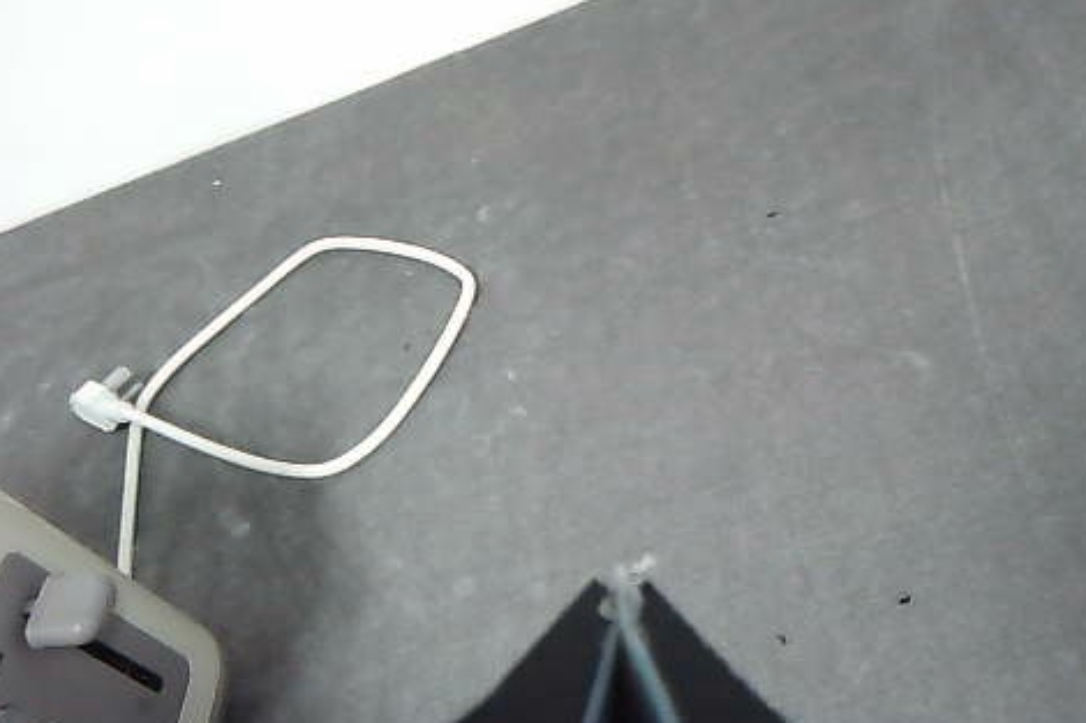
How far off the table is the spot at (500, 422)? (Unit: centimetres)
0.0 cm
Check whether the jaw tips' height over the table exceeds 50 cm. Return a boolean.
False
